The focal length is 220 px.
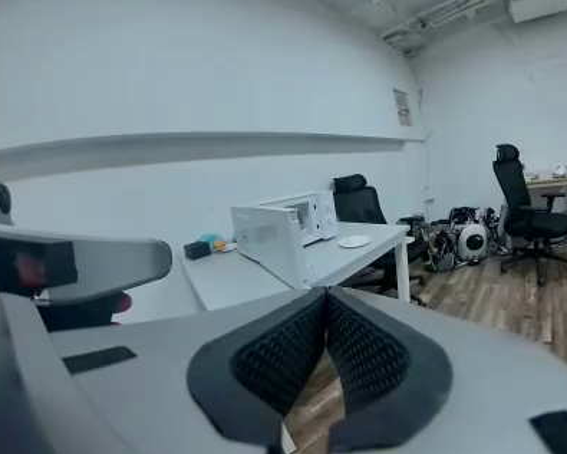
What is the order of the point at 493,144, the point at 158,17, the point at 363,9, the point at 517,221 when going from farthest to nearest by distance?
1. the point at 493,144
2. the point at 363,9
3. the point at 517,221
4. the point at 158,17

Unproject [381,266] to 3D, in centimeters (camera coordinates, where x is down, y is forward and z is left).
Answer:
(29.0, 140.2, -65.0)

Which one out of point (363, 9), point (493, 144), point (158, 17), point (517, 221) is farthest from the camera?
point (493, 144)

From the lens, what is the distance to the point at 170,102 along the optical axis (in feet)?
3.731

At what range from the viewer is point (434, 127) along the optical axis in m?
2.660

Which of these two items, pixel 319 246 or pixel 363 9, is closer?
pixel 319 246

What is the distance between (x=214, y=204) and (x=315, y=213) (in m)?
0.741

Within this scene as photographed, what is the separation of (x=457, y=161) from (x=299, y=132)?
2.654 metres

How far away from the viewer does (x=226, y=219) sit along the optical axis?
1.535 metres

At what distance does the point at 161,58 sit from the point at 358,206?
6.277 feet

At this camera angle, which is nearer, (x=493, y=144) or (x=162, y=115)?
(x=162, y=115)

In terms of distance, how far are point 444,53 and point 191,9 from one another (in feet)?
11.691

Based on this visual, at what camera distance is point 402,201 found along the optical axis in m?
2.710

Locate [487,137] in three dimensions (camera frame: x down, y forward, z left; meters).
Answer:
(-1.145, 2.034, -2.844)

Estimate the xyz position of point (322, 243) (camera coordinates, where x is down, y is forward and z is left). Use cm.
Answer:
(8.7, 110.3, -19.3)

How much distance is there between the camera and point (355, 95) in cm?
192.8

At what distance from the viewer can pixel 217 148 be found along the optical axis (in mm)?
1453

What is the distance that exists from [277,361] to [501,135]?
143.24 inches

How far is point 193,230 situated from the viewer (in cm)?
142.7

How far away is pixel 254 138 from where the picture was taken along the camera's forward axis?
1583 mm

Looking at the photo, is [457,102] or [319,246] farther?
[457,102]

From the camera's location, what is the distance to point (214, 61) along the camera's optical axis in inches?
47.65

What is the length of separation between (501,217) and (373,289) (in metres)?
1.927
